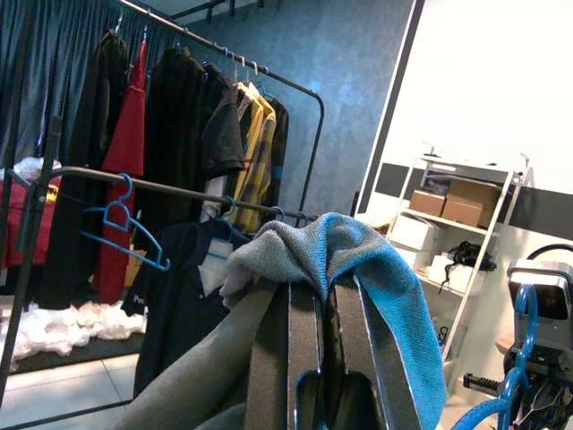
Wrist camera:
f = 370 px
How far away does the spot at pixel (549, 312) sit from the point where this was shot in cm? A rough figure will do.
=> 32
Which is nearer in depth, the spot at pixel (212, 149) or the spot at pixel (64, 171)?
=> spot at pixel (64, 171)
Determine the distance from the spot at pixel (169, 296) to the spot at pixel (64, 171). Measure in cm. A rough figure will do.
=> 41
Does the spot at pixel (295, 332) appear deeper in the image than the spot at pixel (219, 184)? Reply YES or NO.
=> NO
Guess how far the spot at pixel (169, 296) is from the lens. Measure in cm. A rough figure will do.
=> 98
